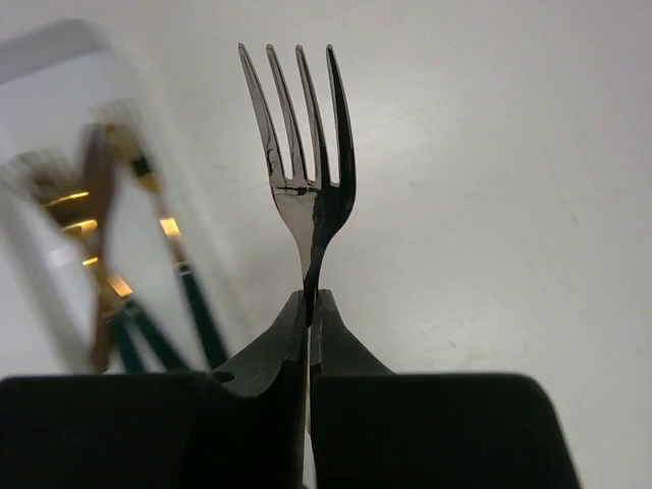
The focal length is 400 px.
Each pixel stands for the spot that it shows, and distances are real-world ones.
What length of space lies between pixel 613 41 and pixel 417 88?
0.143 meters

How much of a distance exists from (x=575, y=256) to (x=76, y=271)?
342 mm

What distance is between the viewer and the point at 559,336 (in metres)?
0.295

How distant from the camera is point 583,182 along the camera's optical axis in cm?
28.3

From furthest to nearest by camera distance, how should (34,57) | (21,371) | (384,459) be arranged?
1. (21,371)
2. (34,57)
3. (384,459)

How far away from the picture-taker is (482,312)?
28.8 centimetres

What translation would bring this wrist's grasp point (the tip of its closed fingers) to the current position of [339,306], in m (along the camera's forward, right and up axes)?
(0.130, 0.013, -0.021)

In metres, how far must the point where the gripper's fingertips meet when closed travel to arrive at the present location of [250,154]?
0.146

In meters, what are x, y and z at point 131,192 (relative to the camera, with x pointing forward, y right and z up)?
(0.256, -0.126, 0.036)

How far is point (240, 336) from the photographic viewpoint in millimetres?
274

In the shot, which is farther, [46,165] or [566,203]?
[566,203]

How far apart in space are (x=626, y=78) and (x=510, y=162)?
10.1 centimetres

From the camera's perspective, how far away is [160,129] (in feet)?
0.838

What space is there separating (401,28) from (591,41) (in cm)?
13.3

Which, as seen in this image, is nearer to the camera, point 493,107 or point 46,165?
point 46,165

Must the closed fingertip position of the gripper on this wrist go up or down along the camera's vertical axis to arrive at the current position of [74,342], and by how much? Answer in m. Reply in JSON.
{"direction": "down", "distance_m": 0.044}

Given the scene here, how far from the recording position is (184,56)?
254 millimetres

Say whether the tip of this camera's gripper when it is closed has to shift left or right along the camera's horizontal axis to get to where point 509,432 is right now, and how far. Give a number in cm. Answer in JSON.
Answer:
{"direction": "right", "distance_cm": 1.9}

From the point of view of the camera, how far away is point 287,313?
117mm

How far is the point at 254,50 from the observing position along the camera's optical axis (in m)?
0.256

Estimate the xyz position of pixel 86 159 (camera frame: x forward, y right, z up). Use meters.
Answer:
(0.250, -0.151, 0.055)

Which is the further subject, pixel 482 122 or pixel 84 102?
pixel 482 122

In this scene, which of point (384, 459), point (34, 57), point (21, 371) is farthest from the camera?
point (21, 371)

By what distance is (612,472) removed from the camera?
0.312 meters

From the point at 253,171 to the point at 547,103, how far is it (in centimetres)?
20.7

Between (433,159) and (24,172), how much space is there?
0.262m

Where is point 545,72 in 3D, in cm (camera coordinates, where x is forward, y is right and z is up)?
(27.3, 14.9, 12.0)
